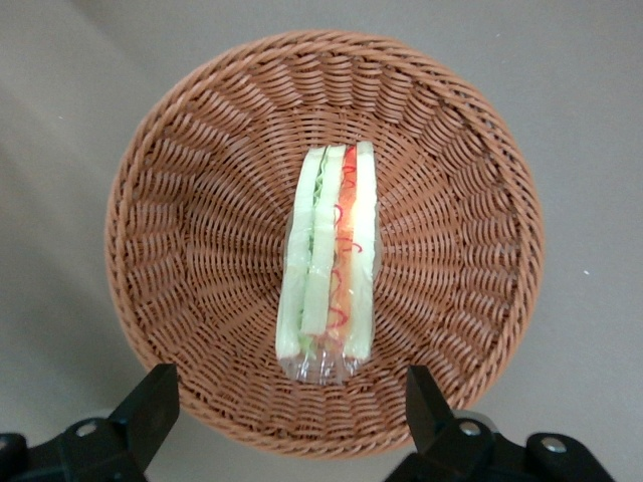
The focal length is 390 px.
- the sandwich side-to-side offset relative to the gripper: 1.6cm right
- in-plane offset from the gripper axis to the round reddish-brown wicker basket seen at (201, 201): 8.2cm left / 6.3cm up
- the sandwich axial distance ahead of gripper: 5.1cm
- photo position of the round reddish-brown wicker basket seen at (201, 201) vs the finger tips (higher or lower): higher
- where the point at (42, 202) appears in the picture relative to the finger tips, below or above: above
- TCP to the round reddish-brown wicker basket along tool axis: 14.9cm
